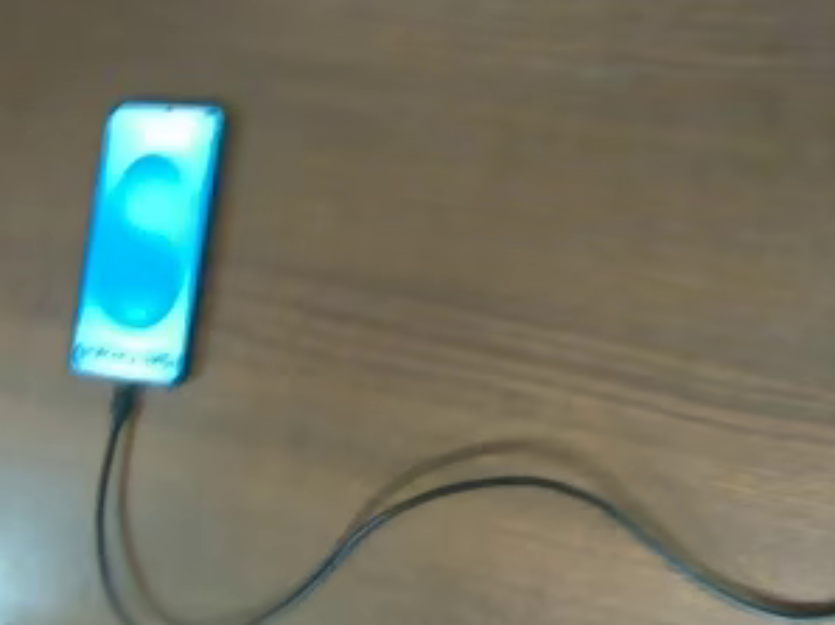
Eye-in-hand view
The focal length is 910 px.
**Question:** To keep a napkin apart from the phone, which side of the photo, left or right, should it be placed on? Format: JSON
**Answer:** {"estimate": "right"}

**Question:** Should someone behind the camera, looking the same way, grab the phone with their right or left hand to avoid reaching across their body? Format: JSON
**Answer:** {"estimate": "left"}

